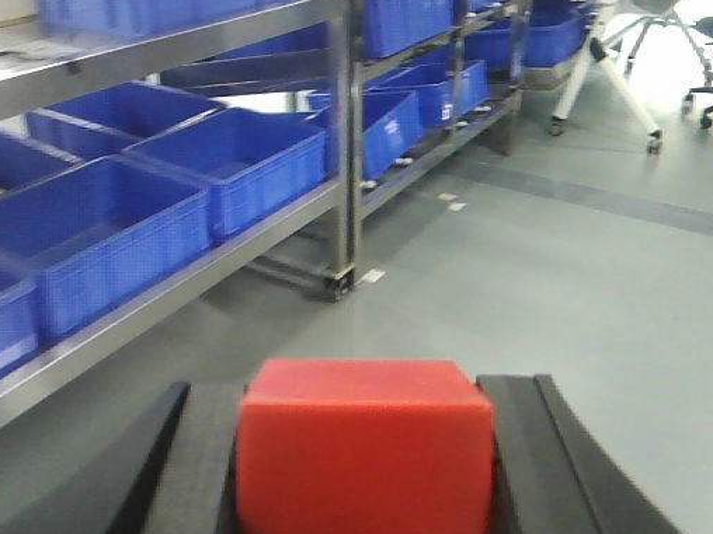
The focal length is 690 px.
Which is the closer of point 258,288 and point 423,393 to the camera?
point 423,393

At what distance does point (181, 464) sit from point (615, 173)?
301.8 centimetres

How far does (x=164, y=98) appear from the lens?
6.614 ft

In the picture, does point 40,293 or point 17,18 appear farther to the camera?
point 17,18

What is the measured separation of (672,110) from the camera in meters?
3.567

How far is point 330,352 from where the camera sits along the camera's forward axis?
72.29 inches

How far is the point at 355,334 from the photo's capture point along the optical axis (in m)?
1.909

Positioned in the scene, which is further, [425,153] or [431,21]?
[425,153]

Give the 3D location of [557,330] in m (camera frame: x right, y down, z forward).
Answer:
(0.560, 0.176, 1.931)

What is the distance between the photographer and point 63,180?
150.4cm

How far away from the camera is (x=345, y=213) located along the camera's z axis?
191.9 centimetres

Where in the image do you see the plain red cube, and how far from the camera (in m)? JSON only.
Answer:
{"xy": [365, 508], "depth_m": 0.091}

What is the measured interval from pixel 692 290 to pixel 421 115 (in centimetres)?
109.1

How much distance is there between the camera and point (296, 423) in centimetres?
8.9

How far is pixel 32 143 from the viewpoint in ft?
5.402

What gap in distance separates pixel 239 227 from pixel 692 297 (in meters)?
1.371

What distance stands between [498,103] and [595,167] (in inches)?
19.77

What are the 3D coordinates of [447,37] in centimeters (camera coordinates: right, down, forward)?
(28.0, -71.3, 213.3)
